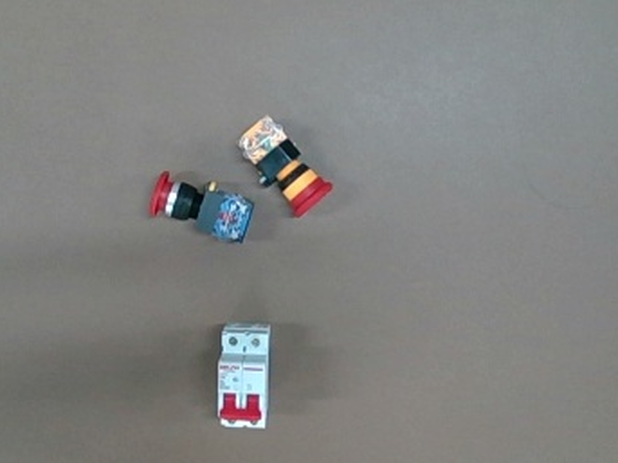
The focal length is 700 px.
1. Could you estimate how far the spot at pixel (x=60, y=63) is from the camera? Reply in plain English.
The camera sees the spot at pixel (x=60, y=63) at a depth of 21.8 inches.
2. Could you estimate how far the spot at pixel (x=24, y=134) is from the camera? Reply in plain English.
The camera sees the spot at pixel (x=24, y=134) at a depth of 22.0 inches.
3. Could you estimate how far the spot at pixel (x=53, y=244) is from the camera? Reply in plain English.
The camera sees the spot at pixel (x=53, y=244) at a depth of 22.4 inches.
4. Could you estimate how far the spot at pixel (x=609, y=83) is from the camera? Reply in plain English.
The camera sees the spot at pixel (x=609, y=83) at a depth of 22.0 inches.
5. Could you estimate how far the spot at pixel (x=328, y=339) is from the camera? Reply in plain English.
The camera sees the spot at pixel (x=328, y=339) at a depth of 22.8 inches.
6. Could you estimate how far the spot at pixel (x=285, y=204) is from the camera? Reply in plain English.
The camera sees the spot at pixel (x=285, y=204) at a depth of 22.3 inches.
